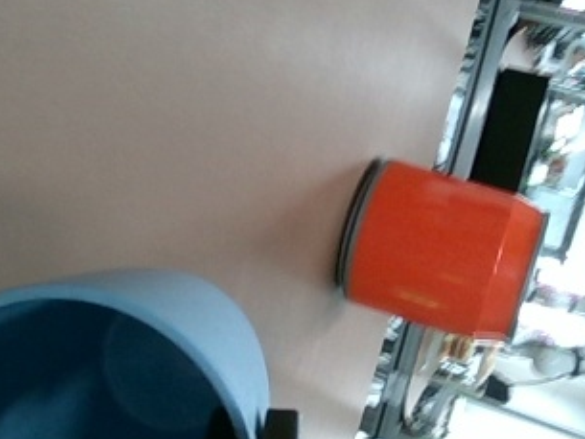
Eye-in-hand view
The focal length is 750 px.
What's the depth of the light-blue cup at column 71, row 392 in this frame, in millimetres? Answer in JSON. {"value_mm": 212}
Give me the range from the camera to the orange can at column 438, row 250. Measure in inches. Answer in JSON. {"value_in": 31.2}
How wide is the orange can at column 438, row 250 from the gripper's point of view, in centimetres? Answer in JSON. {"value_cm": 20.1}
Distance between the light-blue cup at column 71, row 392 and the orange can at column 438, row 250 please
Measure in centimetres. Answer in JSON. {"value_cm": 61.8}
